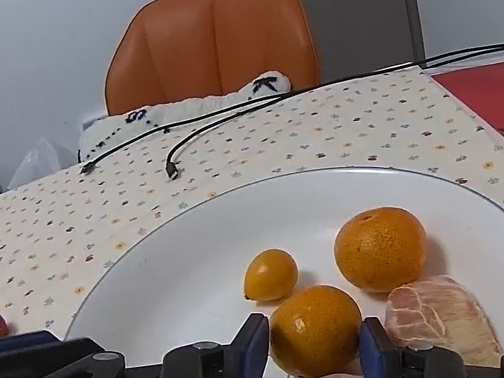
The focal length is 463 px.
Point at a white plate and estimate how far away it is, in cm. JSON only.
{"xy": [180, 277], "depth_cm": 23.6}
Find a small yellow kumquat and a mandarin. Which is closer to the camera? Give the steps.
Small yellow kumquat: pixel (270, 274), depth ≈ 21.8 cm
Mandarin: pixel (380, 248), depth ≈ 19.6 cm
Compare the depths: 19.6 < 21.8
Closer: mandarin
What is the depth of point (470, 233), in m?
0.201
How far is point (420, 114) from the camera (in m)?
0.399
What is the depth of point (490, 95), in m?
0.418
